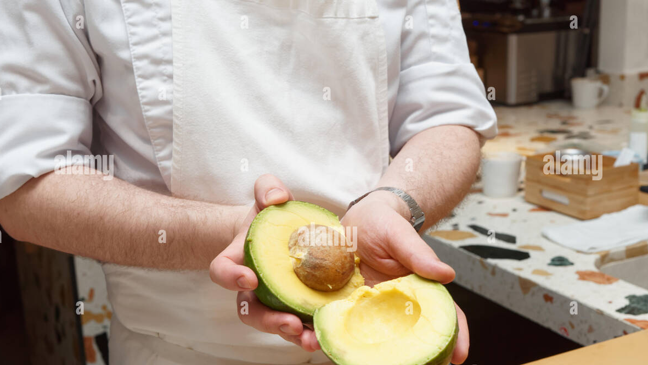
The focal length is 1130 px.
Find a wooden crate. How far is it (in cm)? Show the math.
Pixel: (581, 187)
Endpoints: (525, 184), (636, 192)
Span in pixels = √((636 - 525)² + (192 - 184)²) = 111 px
Actual span ≈ 16.6 cm
Distance from the camera = focal length × actual span / span in pixels = 1130 × 16.6 / 111 = 169.0 cm
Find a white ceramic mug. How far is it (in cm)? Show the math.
Pixel: (501, 175)
Endpoints: (493, 197), (508, 151)
Span in pixels = √((508 - 493)² + (197 - 151)²) = 48 px
Actual span ≈ 7.6 cm
Distance from the camera = focal length × actual span / span in pixels = 1130 × 7.6 / 48 = 178.9 cm
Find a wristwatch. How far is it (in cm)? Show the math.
Pixel: (404, 197)
Endpoints: (367, 192), (423, 214)
Span in pixels = √((423 - 367)² + (214 - 192)²) = 60 px
Actual span ≈ 5.5 cm
Distance from the camera = focal length × actual span / span in pixels = 1130 × 5.5 / 60 = 103.6 cm
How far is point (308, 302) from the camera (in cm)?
93.1
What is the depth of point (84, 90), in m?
1.041
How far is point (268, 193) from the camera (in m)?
0.962
